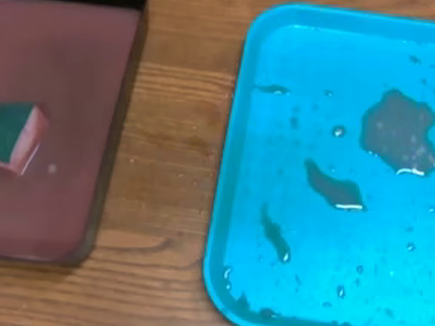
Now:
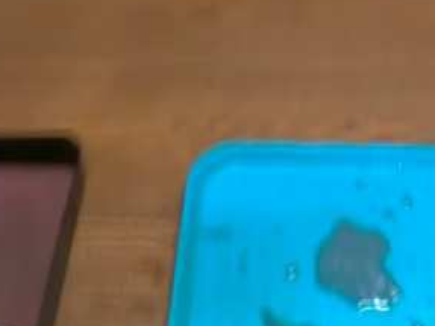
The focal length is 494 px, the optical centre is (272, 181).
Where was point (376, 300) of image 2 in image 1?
[415, 167]
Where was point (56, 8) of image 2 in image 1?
out of view
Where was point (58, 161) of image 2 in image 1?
[123, 5]
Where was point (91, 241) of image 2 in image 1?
[153, 82]
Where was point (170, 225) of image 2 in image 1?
[227, 75]
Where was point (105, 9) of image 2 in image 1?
out of view
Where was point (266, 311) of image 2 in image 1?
[310, 162]
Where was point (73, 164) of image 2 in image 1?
[139, 9]
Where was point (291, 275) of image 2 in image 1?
[338, 134]
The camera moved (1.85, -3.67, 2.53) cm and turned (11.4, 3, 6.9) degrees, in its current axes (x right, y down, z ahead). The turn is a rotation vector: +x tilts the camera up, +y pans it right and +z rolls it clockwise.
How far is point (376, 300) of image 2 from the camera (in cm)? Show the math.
Same point in image 1: (415, 167)
Lens distortion: small
With the camera's turn undone = (415, 167) rotated by (-11.4, -3, -6.9) degrees = (392, 250)
Parallax in y = 250 - 300 = -50 px
Pixels from centre = 250 - 181 = 69 px
Depth = (focal length * move down - pixels from centre * move ahead) / parallax = (494 * (-3.67) - 69 * 2.53) / (-50) = (-1812.98 - 174.57) / (-50) = -1987.55 / (-50) = 39.8 cm
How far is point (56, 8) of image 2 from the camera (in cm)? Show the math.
Same point in image 1: out of view, so can't triangulate
Depth by eye ~ 60.6 cm
